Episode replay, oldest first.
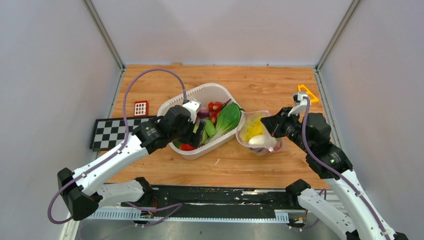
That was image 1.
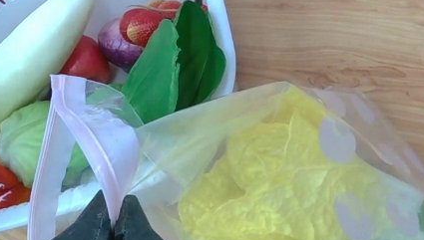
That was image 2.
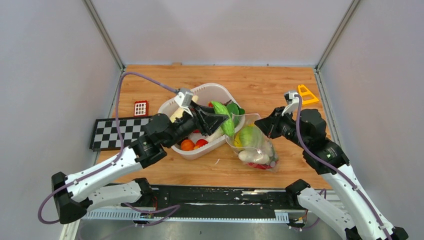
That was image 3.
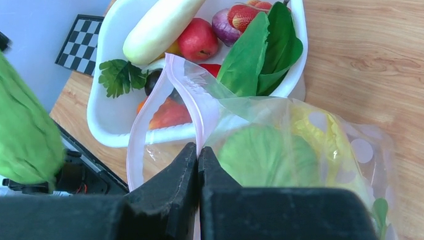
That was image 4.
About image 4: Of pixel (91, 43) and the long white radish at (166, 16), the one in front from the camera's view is the long white radish at (166, 16).
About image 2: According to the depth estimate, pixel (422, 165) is 387 mm from the camera.
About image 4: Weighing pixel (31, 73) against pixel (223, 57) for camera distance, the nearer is pixel (223, 57).
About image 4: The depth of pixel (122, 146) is 363 mm.
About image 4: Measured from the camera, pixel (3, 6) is 625 mm away.
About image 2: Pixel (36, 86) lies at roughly 436 mm from the camera.
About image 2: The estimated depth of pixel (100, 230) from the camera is 101 mm.
